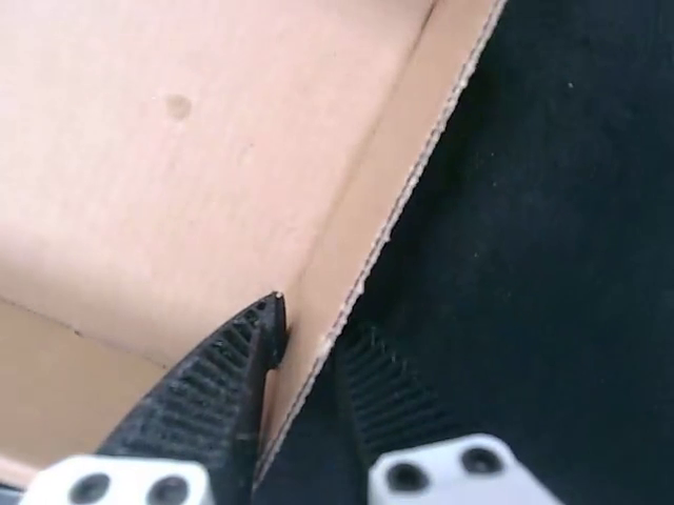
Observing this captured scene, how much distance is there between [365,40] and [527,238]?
85 millimetres

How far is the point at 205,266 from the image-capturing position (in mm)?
159

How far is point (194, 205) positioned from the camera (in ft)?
0.511

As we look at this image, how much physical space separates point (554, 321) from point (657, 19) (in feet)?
0.359

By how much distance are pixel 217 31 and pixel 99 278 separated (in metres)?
0.088

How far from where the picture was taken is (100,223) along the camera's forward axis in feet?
0.509

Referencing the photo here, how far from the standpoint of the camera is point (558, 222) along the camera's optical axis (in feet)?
0.545

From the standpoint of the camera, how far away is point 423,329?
166 millimetres

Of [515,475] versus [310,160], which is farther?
[310,160]

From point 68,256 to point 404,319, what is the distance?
11.3cm

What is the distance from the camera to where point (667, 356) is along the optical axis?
178 millimetres

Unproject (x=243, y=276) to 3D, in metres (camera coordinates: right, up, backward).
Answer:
(-0.029, -0.009, -0.160)

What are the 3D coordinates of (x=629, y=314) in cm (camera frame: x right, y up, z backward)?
(10.9, -2.4, -17.4)

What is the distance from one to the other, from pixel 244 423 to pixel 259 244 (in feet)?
0.240

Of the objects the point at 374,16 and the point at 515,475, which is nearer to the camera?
the point at 515,475

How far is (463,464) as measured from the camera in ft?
0.262

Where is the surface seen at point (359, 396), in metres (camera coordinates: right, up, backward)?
(0.006, -0.030, -0.098)

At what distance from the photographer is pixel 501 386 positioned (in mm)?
171

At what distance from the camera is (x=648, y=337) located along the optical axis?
0.577ft

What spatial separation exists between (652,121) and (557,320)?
7.6 cm

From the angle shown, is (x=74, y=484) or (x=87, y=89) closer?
(x=74, y=484)
